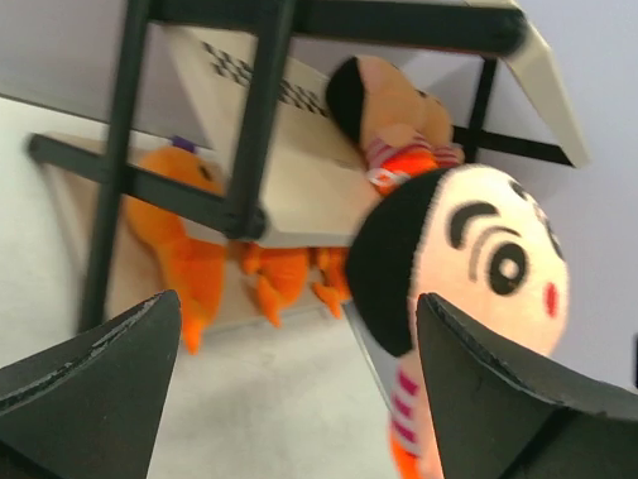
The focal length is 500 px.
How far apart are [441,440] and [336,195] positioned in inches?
14.37

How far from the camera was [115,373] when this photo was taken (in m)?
0.10

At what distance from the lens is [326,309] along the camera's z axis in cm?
78.5

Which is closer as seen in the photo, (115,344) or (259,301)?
(115,344)

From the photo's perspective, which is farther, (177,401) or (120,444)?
(177,401)

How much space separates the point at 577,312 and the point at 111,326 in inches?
28.58

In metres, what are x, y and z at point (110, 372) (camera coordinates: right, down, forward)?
(-0.042, 0.027, 0.099)

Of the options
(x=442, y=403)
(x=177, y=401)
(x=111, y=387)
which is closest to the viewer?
(x=111, y=387)

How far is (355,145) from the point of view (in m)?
0.58

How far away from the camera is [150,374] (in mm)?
122

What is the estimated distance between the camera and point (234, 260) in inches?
24.98

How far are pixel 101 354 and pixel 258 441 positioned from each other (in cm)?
49.4

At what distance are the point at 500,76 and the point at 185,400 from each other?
64.4 cm

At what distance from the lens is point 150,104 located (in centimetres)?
66.6

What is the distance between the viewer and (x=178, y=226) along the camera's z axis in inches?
19.51

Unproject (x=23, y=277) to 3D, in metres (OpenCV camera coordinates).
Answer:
(-0.264, 0.034, 0.439)

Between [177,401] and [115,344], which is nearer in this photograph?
[115,344]

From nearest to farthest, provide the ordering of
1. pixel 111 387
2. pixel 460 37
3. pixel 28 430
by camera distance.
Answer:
pixel 28 430 → pixel 111 387 → pixel 460 37

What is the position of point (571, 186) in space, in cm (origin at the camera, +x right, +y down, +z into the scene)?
(36.2, -7.6, 71.0)

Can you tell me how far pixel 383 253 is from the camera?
0.23 m

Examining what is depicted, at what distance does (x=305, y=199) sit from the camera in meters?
0.41

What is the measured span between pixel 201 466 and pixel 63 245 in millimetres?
255

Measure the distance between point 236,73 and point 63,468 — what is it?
0.41 meters
